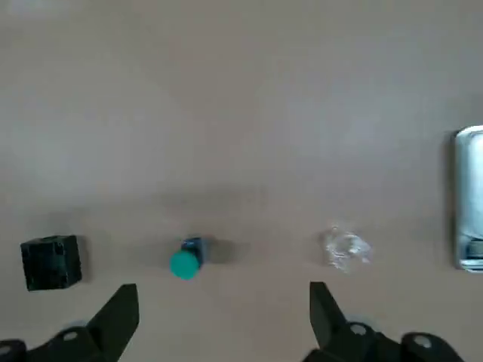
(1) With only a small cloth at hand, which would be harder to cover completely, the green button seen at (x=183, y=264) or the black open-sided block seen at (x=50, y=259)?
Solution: the black open-sided block
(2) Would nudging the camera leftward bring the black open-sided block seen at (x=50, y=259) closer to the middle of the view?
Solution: yes
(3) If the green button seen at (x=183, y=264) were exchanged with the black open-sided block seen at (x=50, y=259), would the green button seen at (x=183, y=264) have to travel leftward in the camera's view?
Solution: yes
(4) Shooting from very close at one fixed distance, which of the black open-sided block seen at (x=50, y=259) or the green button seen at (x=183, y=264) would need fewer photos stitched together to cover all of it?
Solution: the green button
